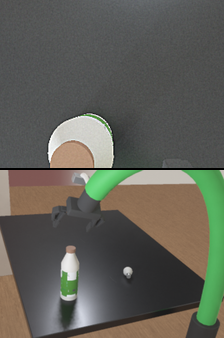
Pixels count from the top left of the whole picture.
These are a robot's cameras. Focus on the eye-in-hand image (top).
Prompt: Would the surface at (64, 81) be farther from the viewpoint than the bottle @ (77, 157)? Yes or no?
Response: Yes.

Prompt: Distance of the surface at (126, 136) from the lens? Report lengths in metres. Roughly is fine.
Response: Approx. 0.38 m.

Prompt: Looking at this photo, what's the depth of the surface at (23, 135)? Report lengths in metres. Roughly is fine.
Response: Approx. 0.37 m.

Prompt: distance the bottle @ (77, 157) and the surface at (198, 129)
Report lengths in metres. Roughly is fine.
Response: Approx. 0.23 m.

Prompt: how far away is the surface at (198, 129) from the camera in this shot
Report lengths in metres. Roughly is fine.
Response: Approx. 0.38 m.

Prompt: Please compute the straight-line distance between the surface at (23, 135) and the surface at (64, 81). Report lengths in metres. Roughly is fine.
Response: Approx. 0.10 m.

Prompt: How far does the surface at (175, 47) lie from the point of view of this shot? Report lengths in metres. Roughly is fine.
Response: Approx. 0.39 m.

Prompt: How far apart are the surface at (46, 29) and the surface at (126, 136) in real space, point to point? Report lengths in metres. Roughly is fine.
Response: Approx. 0.19 m.

